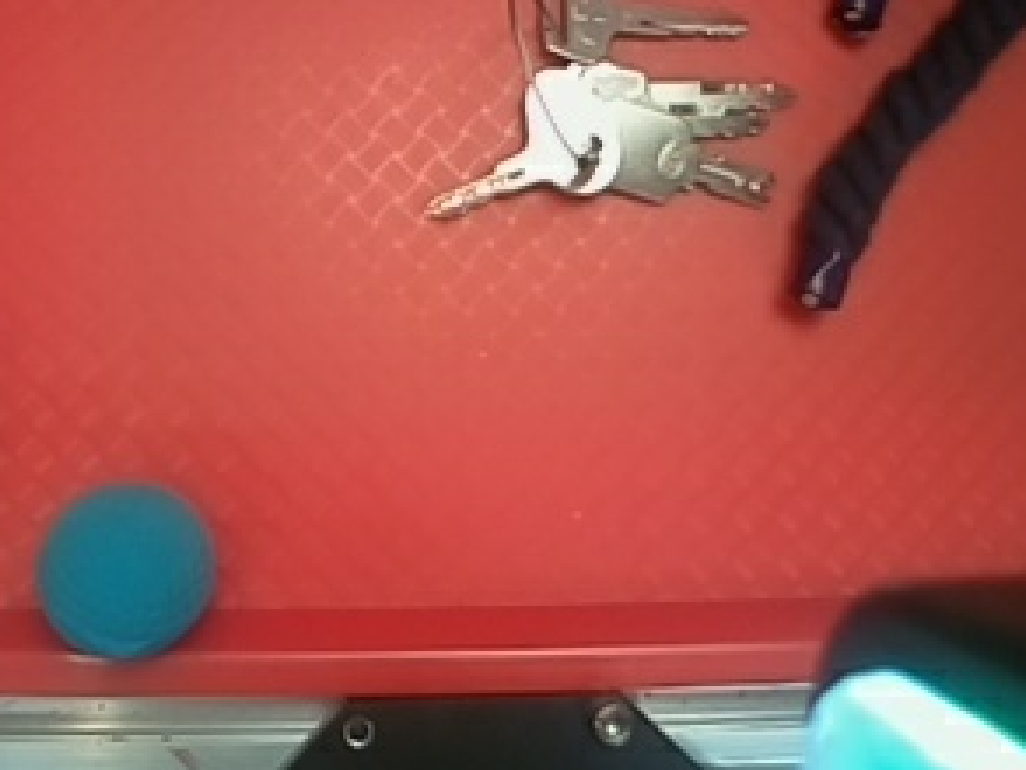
Question: Suppose a toy car drives from the blue knitted ball straight to the photo's left side. Does it have to cross the middle of the photo?
Answer: No.

Question: To slide the blue knitted ball away from the centre of the photo, which side of it should you push on, right or left?
Answer: Right.

